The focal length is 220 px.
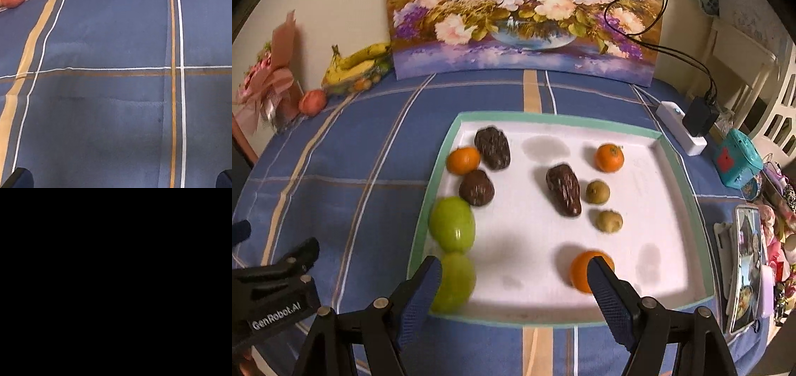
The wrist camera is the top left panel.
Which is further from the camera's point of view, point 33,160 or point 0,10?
point 0,10

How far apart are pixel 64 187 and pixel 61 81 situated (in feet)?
0.441

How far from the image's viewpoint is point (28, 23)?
385 millimetres

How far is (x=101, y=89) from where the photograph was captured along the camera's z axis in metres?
0.253

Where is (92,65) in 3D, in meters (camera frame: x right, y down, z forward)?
(-0.029, -0.036, 0.275)

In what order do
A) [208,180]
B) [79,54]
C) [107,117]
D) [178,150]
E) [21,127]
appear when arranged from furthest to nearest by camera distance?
[79,54] > [21,127] > [107,117] > [178,150] > [208,180]

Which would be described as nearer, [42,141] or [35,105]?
[42,141]

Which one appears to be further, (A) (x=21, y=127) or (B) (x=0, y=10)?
(B) (x=0, y=10)

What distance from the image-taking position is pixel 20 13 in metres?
0.423

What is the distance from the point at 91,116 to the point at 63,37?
14.8cm

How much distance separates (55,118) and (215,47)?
204mm

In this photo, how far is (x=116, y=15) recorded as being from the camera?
30.6cm

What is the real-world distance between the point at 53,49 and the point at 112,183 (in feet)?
0.699

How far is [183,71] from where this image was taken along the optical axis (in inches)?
9.02

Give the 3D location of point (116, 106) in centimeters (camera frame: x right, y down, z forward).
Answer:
(0.0, 1.4, 23.6)

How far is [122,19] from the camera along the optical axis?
0.297 metres

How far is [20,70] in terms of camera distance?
32.4 centimetres

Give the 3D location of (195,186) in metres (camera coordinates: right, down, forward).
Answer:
(0.069, 0.080, 0.171)

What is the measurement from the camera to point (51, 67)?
0.301m

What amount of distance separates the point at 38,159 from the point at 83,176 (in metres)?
0.064

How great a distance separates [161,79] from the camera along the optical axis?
0.233 meters

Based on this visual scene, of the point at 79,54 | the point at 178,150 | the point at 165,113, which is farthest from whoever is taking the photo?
the point at 79,54

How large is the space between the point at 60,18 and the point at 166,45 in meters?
0.196
